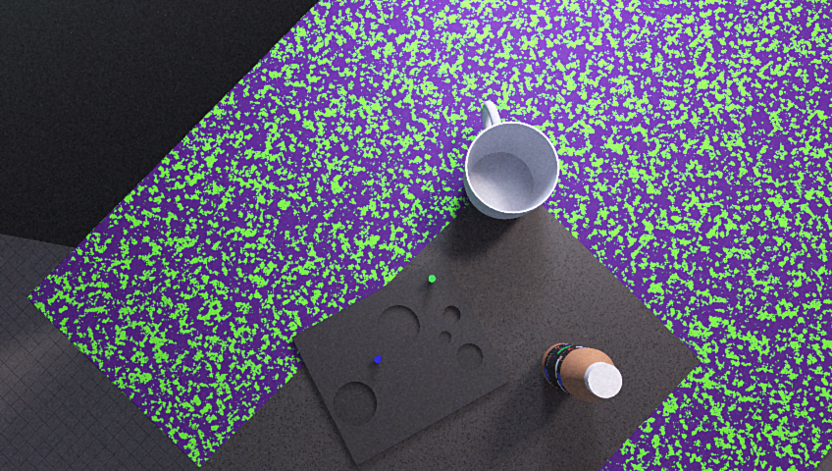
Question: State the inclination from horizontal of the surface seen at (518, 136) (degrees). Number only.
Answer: 86

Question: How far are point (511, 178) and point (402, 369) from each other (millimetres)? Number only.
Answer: 255

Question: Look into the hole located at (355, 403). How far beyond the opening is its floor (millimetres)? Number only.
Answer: 6

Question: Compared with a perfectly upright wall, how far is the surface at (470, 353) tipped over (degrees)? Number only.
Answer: 90

